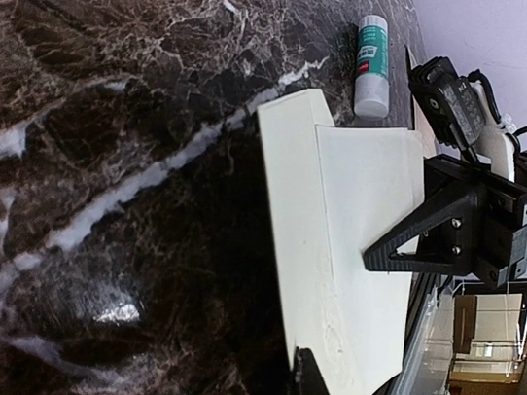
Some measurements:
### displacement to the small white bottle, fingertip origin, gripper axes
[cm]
The fingertips need to go 5.5 cm right, 8.0 cm up and 17.1 cm forward.

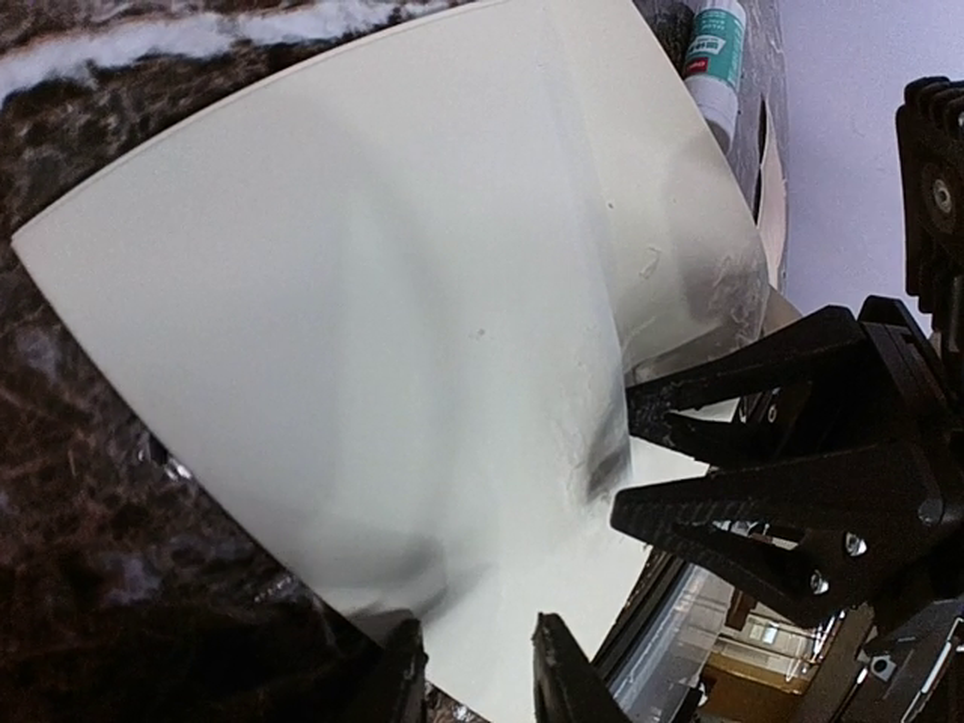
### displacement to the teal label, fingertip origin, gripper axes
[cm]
The fingertips need to go 8.9 cm right, 13.0 cm up and 12.7 cm forward.

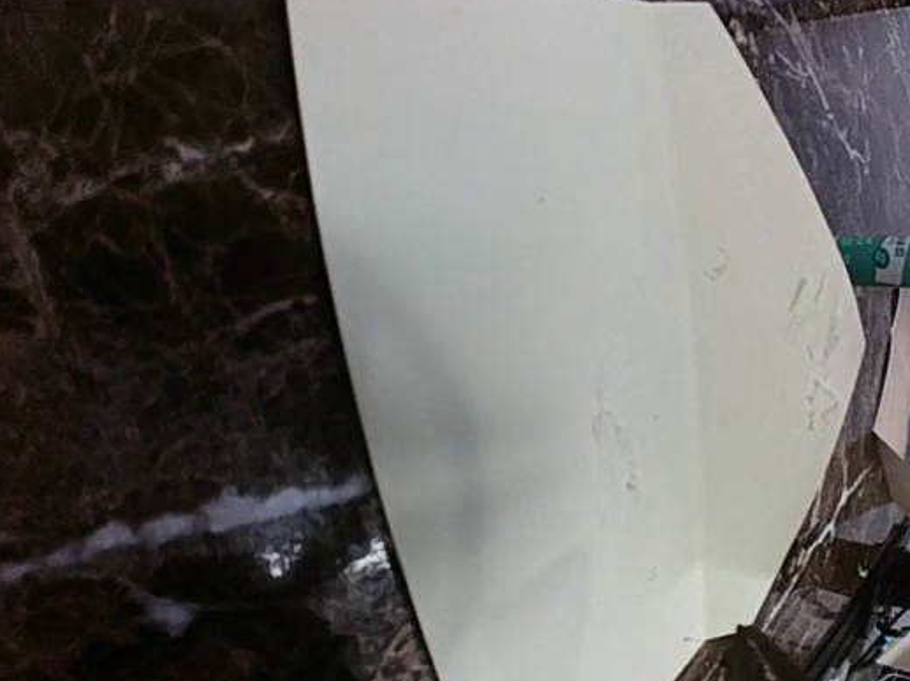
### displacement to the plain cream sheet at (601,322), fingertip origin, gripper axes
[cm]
The fingertips need to go 1.3 cm right, 3.4 cm up and 6.9 cm forward.

